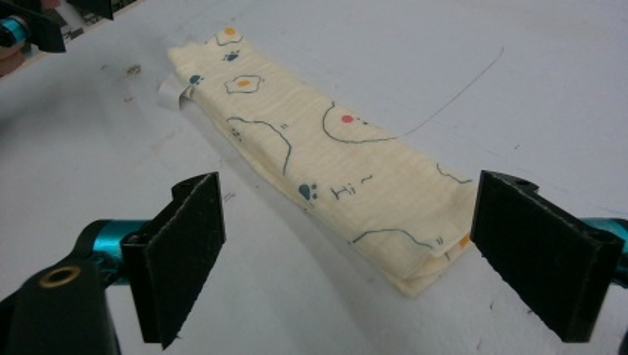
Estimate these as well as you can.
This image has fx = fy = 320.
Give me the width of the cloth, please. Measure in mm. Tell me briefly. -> 69 mm
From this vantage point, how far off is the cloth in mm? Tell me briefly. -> Estimated at 167 mm.
